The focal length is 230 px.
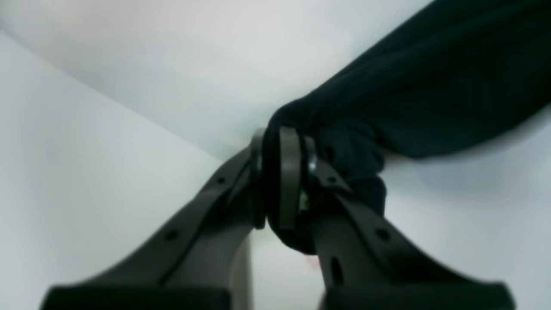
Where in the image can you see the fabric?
(430, 86)

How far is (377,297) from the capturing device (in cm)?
4.0
